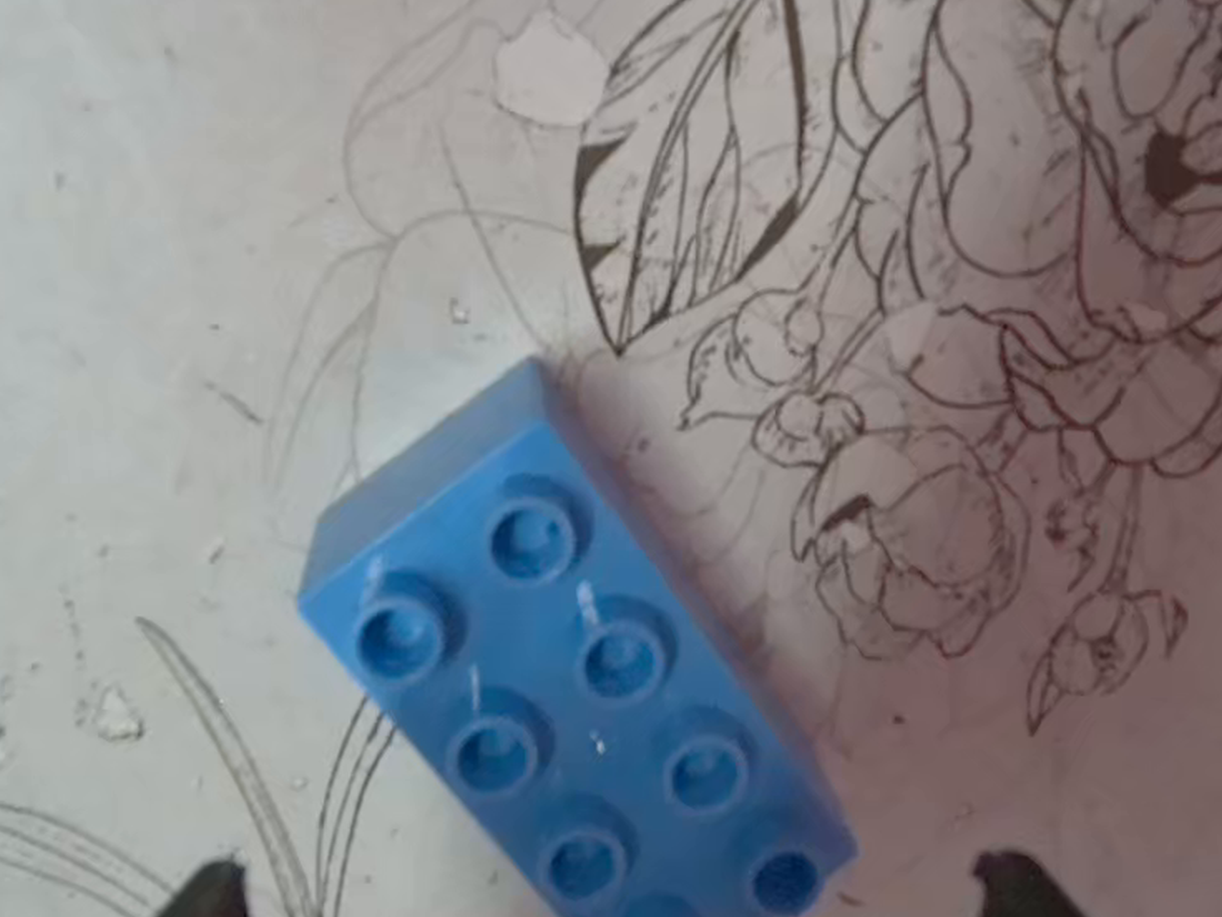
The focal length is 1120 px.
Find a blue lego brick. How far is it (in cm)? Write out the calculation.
Location: (493, 597)
Edges: (450, 790), (705, 608)
Apparent size = sqrt((705 - 450)**2 + (790 - 608)**2) = 313 px
True size ~ 3.2 cm
Distance = focal length * true size / apparent size = 1120 * 3.2 / 313 = 11.5 cm
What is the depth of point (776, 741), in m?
0.125
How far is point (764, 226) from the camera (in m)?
0.130
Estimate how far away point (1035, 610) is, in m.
0.147
